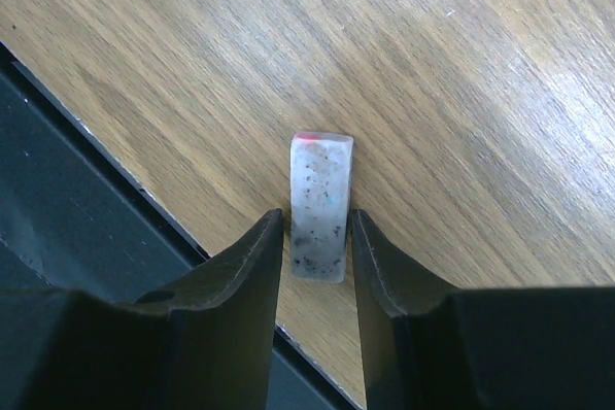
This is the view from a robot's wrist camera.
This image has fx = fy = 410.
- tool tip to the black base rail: 4.0 inches.
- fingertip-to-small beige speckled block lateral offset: 0.1 inches right.
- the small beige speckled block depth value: 5.5 inches.
